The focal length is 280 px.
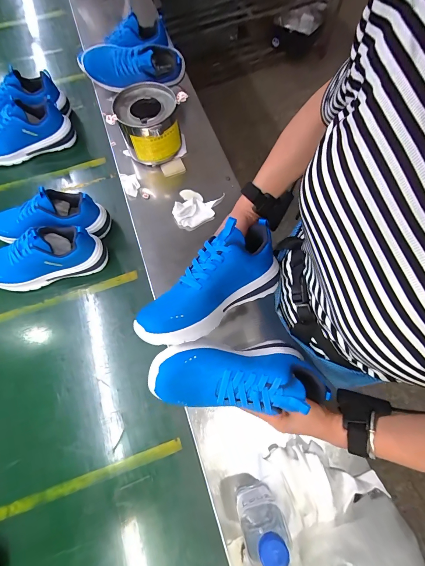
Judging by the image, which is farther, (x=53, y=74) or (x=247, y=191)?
(x=53, y=74)

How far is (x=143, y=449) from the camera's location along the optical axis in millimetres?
506

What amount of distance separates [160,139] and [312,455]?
2.253 ft

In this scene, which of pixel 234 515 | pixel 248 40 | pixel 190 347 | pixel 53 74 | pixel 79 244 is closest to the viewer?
pixel 190 347

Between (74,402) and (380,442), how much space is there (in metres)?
0.500

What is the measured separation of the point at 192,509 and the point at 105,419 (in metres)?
0.214

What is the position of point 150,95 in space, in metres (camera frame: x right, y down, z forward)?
(-0.142, -0.431, 0.653)

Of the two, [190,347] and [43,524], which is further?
[43,524]

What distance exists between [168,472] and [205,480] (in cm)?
6.6

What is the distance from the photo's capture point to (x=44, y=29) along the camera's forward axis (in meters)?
0.928

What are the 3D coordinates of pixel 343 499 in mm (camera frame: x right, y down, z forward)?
(203, 335, 438)

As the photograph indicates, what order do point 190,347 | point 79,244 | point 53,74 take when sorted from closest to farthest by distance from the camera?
point 190,347, point 79,244, point 53,74

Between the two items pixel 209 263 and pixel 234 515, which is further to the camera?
pixel 234 515

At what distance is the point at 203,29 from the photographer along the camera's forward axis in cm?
160.4

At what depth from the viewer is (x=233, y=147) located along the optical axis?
1636mm

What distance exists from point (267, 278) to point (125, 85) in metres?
0.709

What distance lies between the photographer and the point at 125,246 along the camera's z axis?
0.675 meters

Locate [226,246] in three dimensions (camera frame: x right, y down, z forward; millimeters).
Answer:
(20, -53, 406)

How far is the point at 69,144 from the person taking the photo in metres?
0.771

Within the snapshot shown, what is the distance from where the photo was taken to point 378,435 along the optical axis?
352mm

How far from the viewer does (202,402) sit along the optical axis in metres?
0.385

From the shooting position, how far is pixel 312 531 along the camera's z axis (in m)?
0.417

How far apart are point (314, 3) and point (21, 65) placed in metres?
1.588
